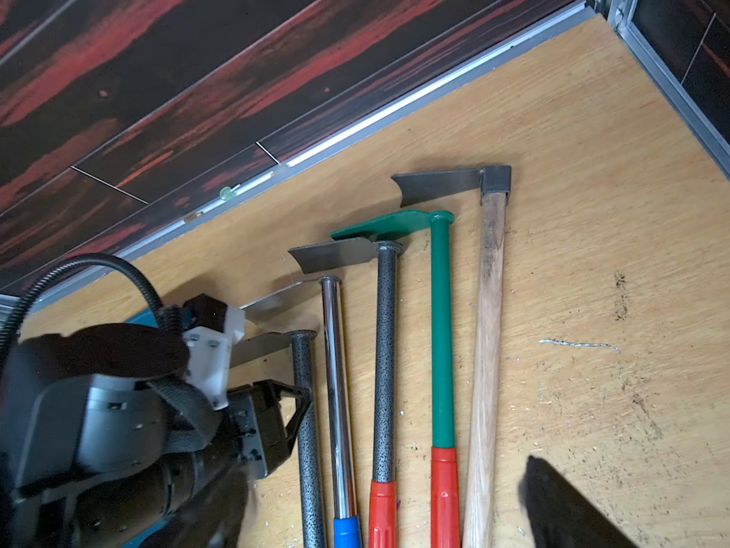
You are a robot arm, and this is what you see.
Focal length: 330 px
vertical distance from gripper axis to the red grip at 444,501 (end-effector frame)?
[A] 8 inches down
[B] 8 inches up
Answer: A
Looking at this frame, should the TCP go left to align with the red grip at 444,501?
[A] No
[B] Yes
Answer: A
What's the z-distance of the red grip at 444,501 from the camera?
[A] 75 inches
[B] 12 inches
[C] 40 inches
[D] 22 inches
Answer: B
